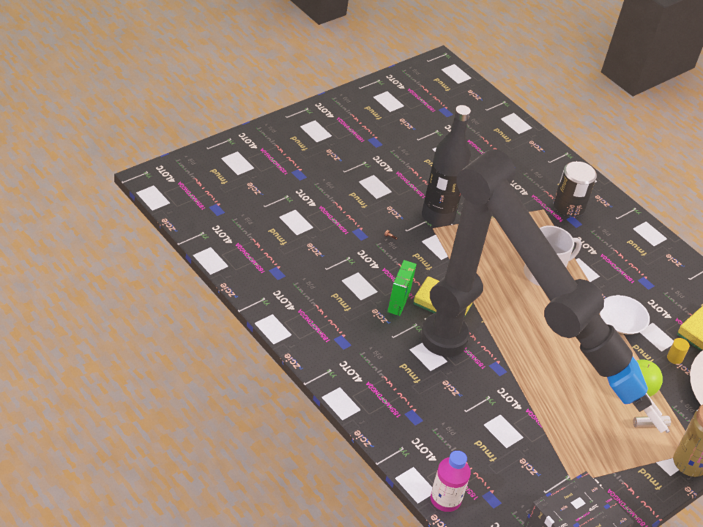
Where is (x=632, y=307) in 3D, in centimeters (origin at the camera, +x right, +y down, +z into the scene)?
(59.5, 9.4, 272.0)

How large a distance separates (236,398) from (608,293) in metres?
1.11

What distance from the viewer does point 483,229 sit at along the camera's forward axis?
2353 mm

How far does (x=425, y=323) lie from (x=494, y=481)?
0.37 m

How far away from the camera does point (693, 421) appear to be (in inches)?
93.14

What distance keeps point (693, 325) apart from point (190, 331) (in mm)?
1449

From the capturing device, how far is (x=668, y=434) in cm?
250.7

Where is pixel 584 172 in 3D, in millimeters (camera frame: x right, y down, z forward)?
(518, -203, 2861)

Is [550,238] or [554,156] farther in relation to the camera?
[554,156]

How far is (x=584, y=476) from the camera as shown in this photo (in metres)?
2.31

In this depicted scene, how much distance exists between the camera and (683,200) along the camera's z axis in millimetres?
4198

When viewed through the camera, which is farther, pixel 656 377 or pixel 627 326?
pixel 627 326

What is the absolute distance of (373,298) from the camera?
104.90 inches

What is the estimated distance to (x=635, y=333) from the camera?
265.6 cm

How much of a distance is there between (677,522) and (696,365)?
2.742ft

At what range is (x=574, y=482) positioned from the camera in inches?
90.31

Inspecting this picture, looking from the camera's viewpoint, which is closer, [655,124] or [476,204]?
[476,204]
